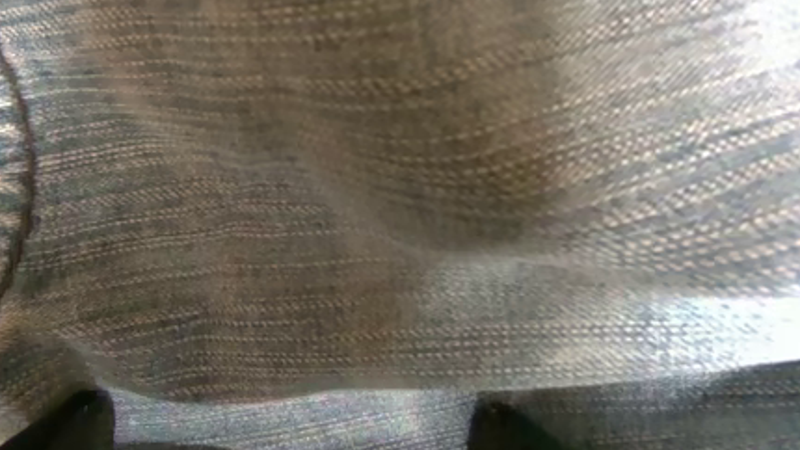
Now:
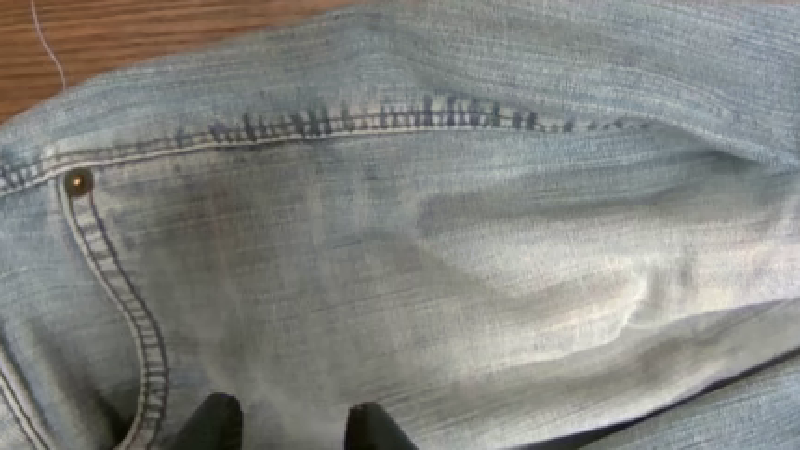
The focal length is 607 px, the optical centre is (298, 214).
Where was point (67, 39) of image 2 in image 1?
out of view
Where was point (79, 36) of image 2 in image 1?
out of view
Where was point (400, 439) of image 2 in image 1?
on the gripper
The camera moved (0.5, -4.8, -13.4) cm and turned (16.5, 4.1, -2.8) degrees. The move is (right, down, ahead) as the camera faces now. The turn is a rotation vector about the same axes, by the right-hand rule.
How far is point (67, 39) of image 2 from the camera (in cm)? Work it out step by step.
In image 1: out of view, so can't triangulate
Depth by eye ~ 20.9 cm
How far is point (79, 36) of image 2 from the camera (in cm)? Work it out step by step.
In image 1: out of view, so can't triangulate
Depth by eye ~ 20.9 cm
